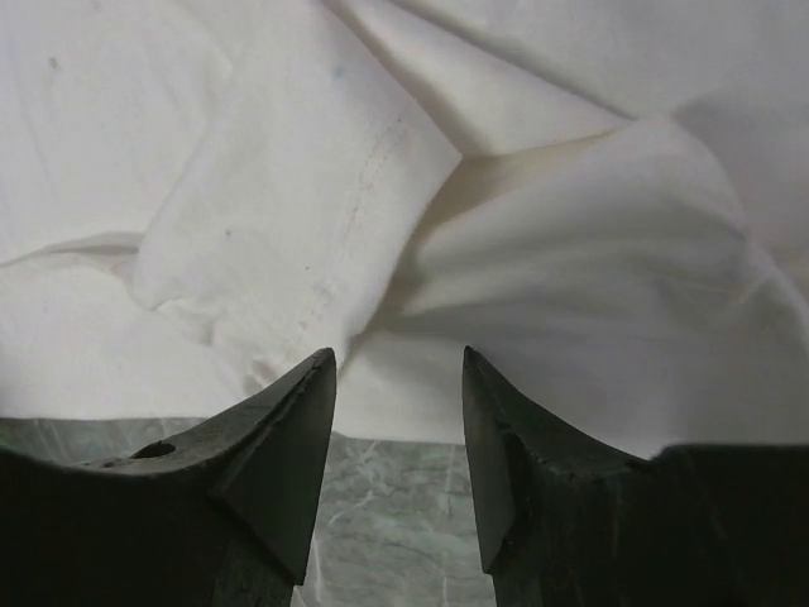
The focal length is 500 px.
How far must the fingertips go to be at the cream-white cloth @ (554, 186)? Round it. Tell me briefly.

The cream-white cloth lies roughly 3 inches from the fingertips.

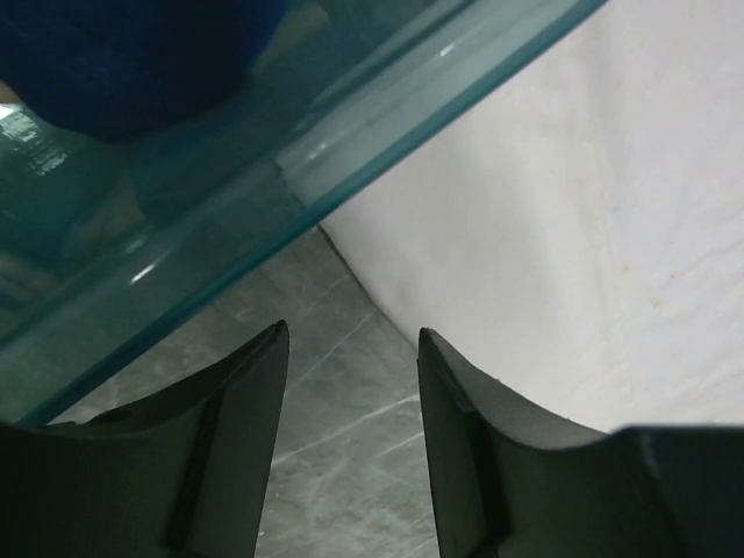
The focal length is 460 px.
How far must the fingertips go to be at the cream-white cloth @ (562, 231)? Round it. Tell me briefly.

The cream-white cloth lies roughly 5 inches from the fingertips.

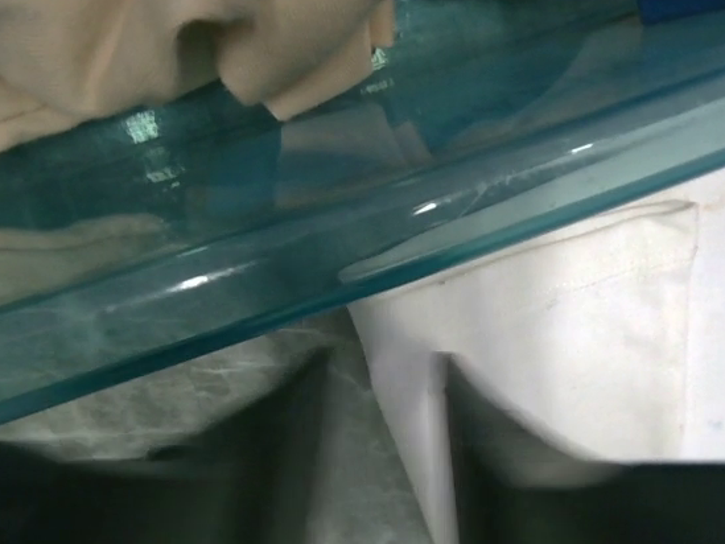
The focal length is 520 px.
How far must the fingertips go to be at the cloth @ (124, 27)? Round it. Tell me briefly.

The cloth @ (124, 27) lies roughly 4 inches from the fingertips.

